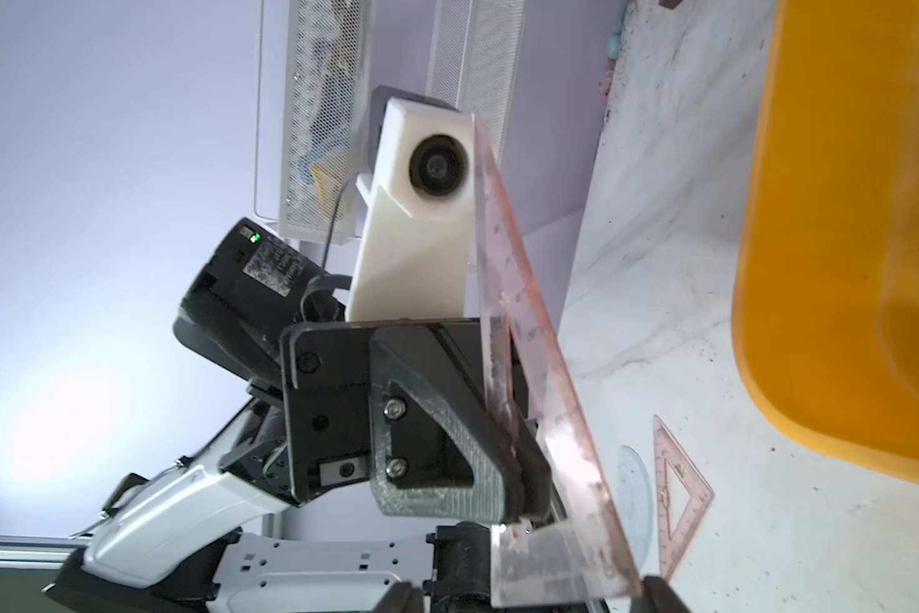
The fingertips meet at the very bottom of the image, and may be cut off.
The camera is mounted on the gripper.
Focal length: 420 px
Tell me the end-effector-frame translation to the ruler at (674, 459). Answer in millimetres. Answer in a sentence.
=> The gripper should go 110 mm to the right, 111 mm down and 188 mm forward.
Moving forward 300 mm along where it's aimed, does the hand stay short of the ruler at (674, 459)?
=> no
